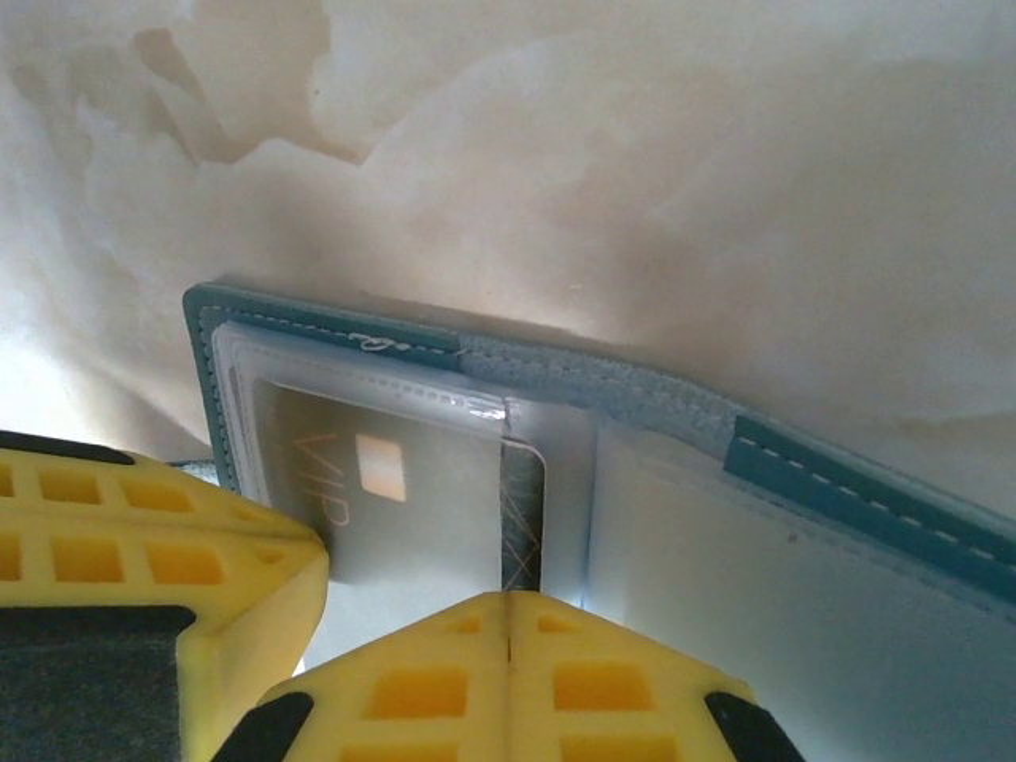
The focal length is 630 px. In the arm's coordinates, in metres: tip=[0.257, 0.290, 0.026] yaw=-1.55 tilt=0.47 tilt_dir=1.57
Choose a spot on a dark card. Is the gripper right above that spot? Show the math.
Dark card: pixel (521, 524)
Spot straight below the gripper: (528, 599)
Gap right in the image: about -0.002 m
Gap up in the image: about 0.013 m
Image right, in the arm's axes = (cos(yaw), sin(yaw)) = (cos(-1.55), sin(-1.55)) = (0.021, -1.000)
Image up, in the arm's axes = (-sin(yaw), cos(yaw)) = (1.000, 0.021)
Move = gap right * image right + gap up * image up = -0.002 * (0.021, -1.000) + 0.013 * (1.000, 0.021) = (0.013, 0.002) m
New position = tip + move = (0.257, 0.290) + (0.013, 0.002) = (0.270, 0.292) m
Distance to move = sqrt(0.013^2 + 0.002^2) = 0.013 m
Lined up (within 0.02 m)? 0.013 < 0.02, so yes
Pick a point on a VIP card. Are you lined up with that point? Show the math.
VIP card: pixel (365, 477)
Spot straight below the gripper: (528, 599)
Gap right in the image: about -0.030 m
Gap up in the image: about 0.015 m
Image right, in the arm's axes = (cos(yaw), sin(yaw)) = (cos(-1.55), sin(-1.55)) = (0.021, -1.000)
Image up, in the arm's axes = (-sin(yaw), cos(yaw)) = (1.000, 0.021)
Move = gap right * image right + gap up * image up = -0.030 * (0.021, -1.000) + 0.015 * (1.000, 0.021) = (0.014, 0.030) m
New position = tip + move = (0.257, 0.290) + (0.014, 0.030) = (0.271, 0.320) m
Distance to move = sqrt(0.014^2 + 0.030^2) = 0.033 m
Lined up (within 0.02 m)? 0.033 >= 0.02, so no
